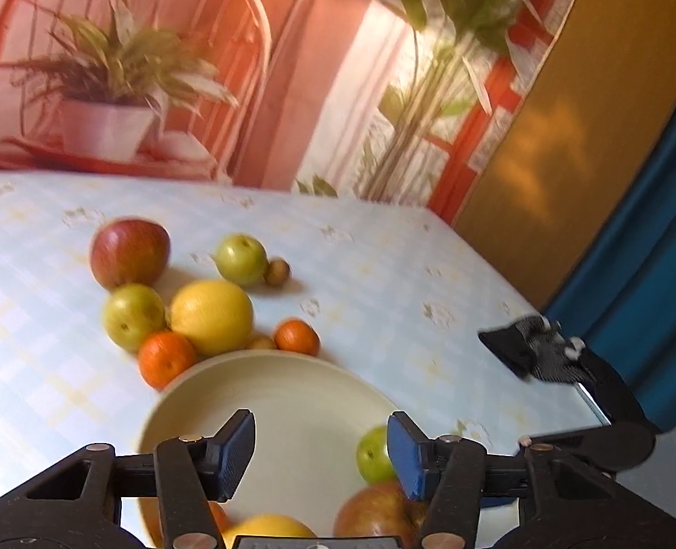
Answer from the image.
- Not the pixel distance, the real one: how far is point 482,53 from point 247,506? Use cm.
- 77 cm
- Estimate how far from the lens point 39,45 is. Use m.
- 0.39 m
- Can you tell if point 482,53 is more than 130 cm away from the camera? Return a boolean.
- false
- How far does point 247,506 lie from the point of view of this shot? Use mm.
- 217 mm
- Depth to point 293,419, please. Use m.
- 0.28 m
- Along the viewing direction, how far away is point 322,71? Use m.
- 0.60 m
